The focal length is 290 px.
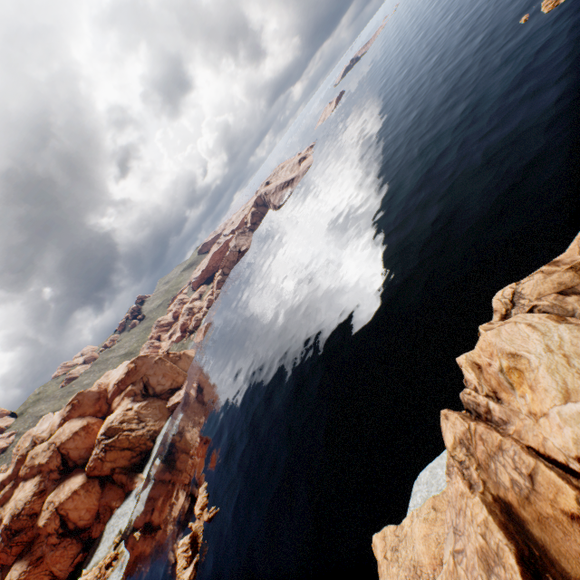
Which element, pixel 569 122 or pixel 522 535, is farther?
pixel 569 122

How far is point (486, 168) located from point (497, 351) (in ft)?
131

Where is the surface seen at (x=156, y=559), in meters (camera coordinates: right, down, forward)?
(-24.43, 49.27, 53.00)

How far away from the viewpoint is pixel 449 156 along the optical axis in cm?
5003

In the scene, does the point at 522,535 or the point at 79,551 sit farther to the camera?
the point at 79,551

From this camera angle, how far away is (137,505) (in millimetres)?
75688

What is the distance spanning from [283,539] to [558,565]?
3283cm

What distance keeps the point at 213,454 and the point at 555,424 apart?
61.5m

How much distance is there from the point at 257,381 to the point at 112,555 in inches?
2095

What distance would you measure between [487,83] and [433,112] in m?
12.3

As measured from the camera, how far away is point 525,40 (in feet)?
169

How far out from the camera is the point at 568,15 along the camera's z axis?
45.4 metres

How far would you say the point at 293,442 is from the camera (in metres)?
41.1

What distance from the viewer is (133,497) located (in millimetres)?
79438

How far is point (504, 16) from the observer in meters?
63.7

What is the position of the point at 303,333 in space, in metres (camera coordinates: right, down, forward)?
(2.55, 8.52, 56.22)

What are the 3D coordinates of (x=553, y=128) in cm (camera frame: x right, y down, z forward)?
(3211, -1973, 3538)

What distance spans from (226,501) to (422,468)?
1365 inches

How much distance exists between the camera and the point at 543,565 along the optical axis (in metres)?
9.37

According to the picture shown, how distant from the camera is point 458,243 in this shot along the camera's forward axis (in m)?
37.3

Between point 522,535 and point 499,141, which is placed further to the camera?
point 499,141

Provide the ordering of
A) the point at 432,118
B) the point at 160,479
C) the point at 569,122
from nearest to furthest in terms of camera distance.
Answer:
the point at 569,122, the point at 432,118, the point at 160,479

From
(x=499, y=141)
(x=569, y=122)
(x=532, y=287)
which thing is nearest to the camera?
(x=532, y=287)
